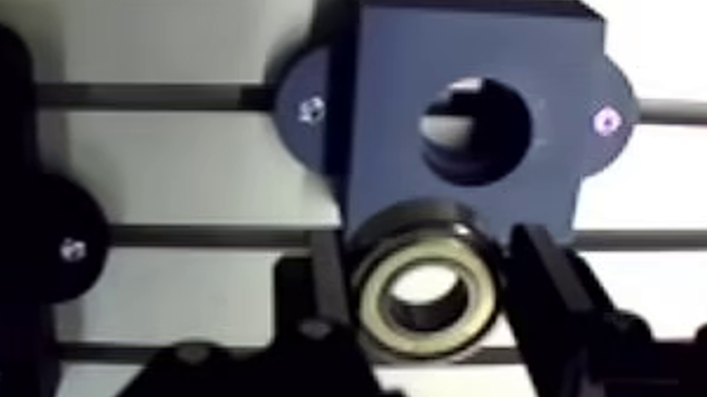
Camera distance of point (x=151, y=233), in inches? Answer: I'd estimate 12.1 inches.
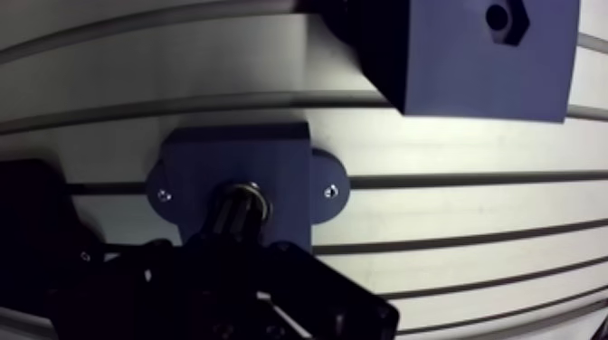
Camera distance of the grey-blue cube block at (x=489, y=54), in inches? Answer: I'd estimate 3.9 inches.
